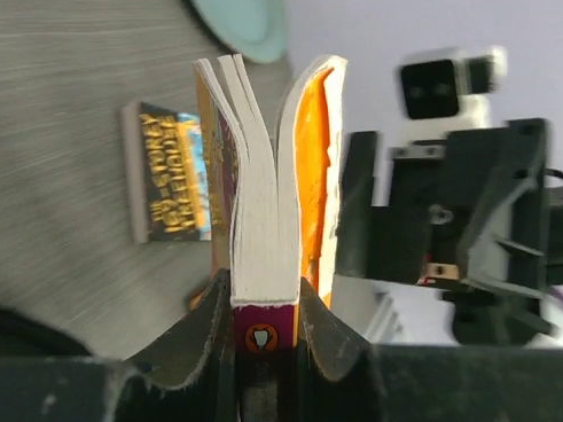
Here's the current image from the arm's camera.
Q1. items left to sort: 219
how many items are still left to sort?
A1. There are 219 items left to sort.

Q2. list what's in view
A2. books, gripper fingers, wooden surface, pale green round item, black mechanical device

Q3. how far the orange book at x=271, y=165 from pixel x=445, y=179
In centimeters, please. A rough figure will do. Don't use digits.
A3. Twenty-one centimetres

Q4. How much farther than pixel x=475, y=177 is pixel x=557, y=40 from the camera (centimeters)? A rough figure will do. Don't use digits.
A4. Thirty centimetres

Q5. Estimate how far from the lens the orange book at x=271, y=165 is. In centimeters, please. A rough figure will do. Don't use digits.
A5. Eleven centimetres

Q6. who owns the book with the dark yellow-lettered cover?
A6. can't tell from the photo

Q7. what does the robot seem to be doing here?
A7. It seems to be gripping a book to pick it up or place it.

